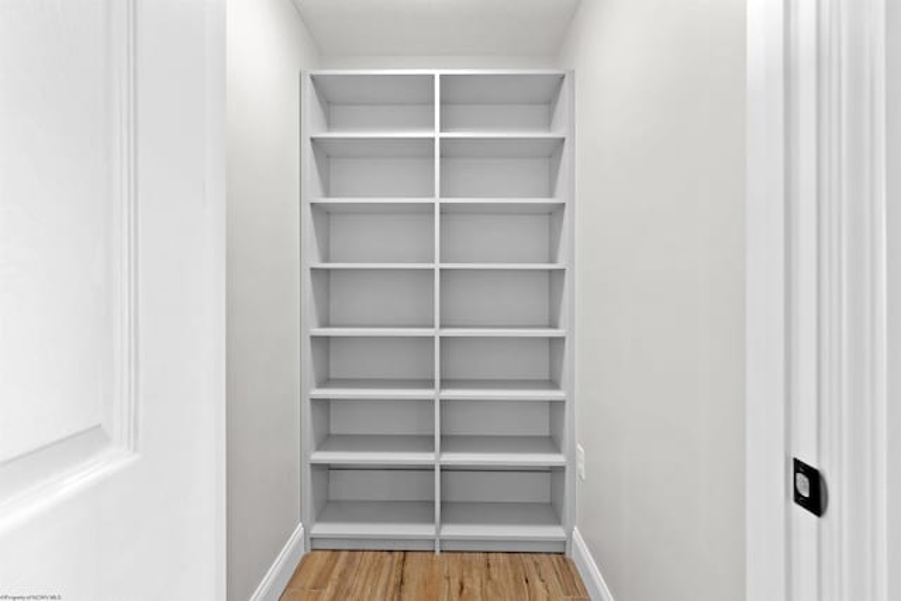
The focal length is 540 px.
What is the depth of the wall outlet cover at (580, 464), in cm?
232.4
